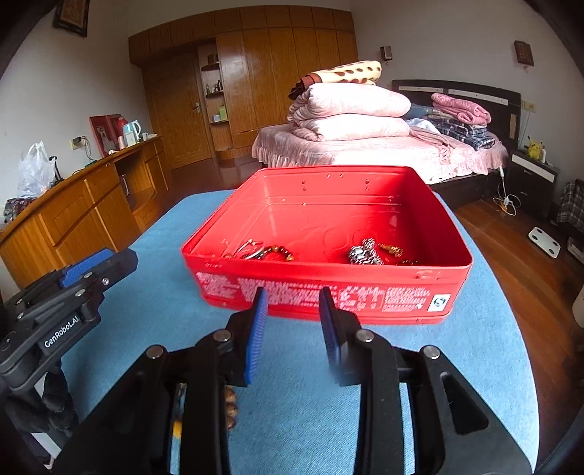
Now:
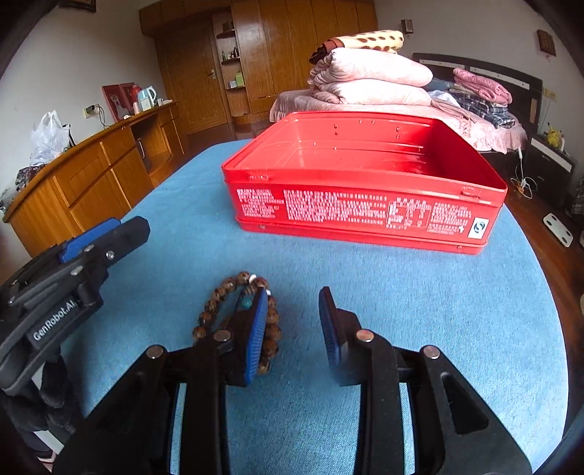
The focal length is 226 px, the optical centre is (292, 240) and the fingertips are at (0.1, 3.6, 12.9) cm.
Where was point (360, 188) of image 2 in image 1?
[309, 280]
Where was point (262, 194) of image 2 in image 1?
[220, 278]
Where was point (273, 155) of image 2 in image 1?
[243, 213]
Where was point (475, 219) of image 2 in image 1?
[434, 296]
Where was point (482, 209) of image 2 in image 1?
[442, 286]
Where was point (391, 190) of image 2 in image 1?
[341, 280]
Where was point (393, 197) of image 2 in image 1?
[343, 286]
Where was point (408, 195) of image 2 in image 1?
[359, 284]
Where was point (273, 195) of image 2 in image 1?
[229, 280]
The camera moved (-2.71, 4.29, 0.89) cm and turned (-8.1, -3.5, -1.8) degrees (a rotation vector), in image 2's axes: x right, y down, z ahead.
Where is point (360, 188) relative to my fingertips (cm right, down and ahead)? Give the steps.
Same point in image 1: (309, 280)
Lens distortion: small
Corrected for the turn = (309, 280) rotated by (8.1, 3.5, 1.8) degrees = (322, 249)
Shift in y = 249 - 188 = 61 px
Pixels from centre = 249 - 240 = 9 px
Depth = (focal length × move down - pixels from centre × move ahead) / shift = (226 × 4.29 - 9 × 0.89) / 61 = (969.54 - 8.01) / 61 = 961.53 / 61 = 15.8 cm
Right of the camera ≈ 5.0 cm
Down from the camera ≈ -3.8 cm
From the fingertips = (right, down, depth) - fingertips = (5.0, -3.8, 15.8) - (0.1, 3.6, 12.9) = (4.9, -7.4, 2.9) cm
Between the fingers? no
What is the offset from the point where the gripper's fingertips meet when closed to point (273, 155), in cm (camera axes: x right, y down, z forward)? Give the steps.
Same point in image 1: (243, 213)
Lens distortion: too large to triangulate
Depth by eye ≈ 27.5 cm
Right of the camera ≈ -2.4 cm
Down from the camera ≈ -10.9 cm
From the fingertips = (right, down, depth) - fingertips = (-2.4, -10.9, 27.5) - (0.1, 3.6, 12.9) = (-2.5, -14.5, 14.6) cm
Between the fingers? no
